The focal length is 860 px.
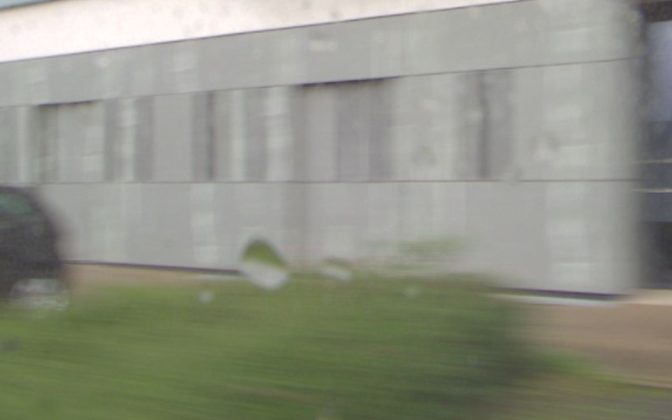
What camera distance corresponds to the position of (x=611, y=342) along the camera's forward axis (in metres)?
7.60

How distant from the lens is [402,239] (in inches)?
416

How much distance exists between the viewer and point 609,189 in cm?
922

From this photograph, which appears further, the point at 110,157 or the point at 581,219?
the point at 110,157

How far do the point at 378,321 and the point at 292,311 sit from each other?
601 mm

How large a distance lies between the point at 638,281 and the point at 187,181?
249 inches

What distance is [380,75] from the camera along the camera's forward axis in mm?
10697

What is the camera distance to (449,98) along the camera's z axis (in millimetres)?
10213

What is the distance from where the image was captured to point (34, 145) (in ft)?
46.8

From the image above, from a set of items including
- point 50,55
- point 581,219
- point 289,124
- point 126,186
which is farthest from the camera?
point 50,55

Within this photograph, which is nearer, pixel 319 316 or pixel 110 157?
pixel 319 316

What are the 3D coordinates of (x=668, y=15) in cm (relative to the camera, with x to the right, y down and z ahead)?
(401, -226, 1022)

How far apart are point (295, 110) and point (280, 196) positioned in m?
1.14

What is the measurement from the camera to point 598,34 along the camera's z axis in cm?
925

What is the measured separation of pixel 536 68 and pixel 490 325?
490 centimetres

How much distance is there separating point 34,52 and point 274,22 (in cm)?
496

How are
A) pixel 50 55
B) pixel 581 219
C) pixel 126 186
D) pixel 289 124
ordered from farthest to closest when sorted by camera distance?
pixel 50 55 > pixel 126 186 > pixel 289 124 > pixel 581 219

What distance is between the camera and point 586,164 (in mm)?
9357

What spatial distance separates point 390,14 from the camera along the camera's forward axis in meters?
10.6

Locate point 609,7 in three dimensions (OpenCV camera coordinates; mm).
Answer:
(2967, -2112, 9176)

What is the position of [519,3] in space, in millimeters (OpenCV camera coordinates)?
(2104, -2263, 9687)

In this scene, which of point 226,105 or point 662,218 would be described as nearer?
point 662,218

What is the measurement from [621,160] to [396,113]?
9.28 feet
